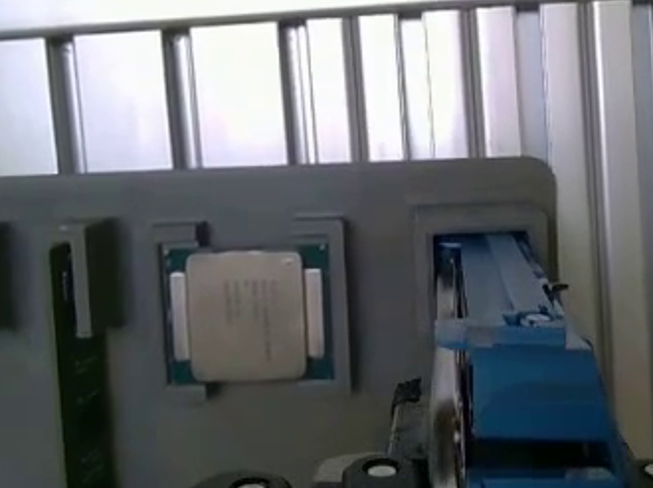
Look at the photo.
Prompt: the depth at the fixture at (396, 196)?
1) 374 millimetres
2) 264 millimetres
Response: 2

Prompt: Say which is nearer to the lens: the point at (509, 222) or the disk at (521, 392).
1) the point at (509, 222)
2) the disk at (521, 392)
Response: 2

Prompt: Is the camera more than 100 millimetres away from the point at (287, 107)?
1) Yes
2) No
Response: 1

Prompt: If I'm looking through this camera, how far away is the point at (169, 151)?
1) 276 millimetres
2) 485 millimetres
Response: 1

